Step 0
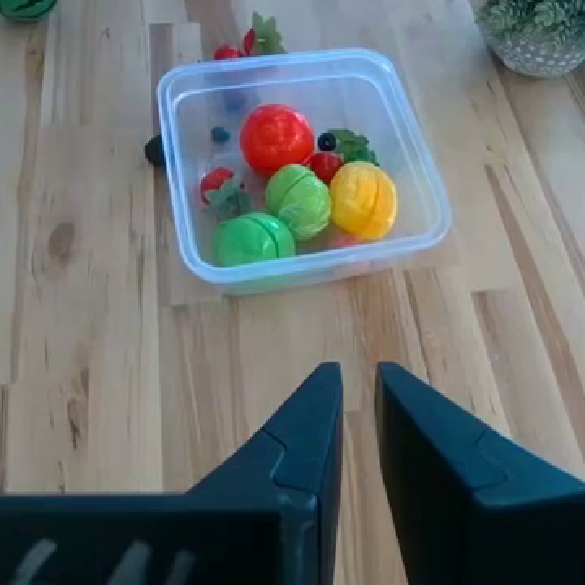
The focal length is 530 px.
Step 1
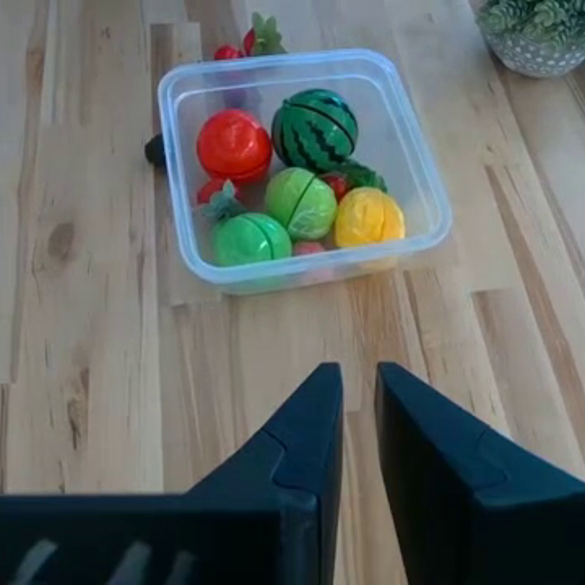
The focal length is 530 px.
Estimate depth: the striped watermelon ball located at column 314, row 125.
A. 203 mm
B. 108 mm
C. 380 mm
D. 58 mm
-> C
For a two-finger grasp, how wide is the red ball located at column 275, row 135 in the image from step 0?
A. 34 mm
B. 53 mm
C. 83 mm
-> B
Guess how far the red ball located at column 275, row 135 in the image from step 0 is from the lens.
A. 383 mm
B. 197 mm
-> A
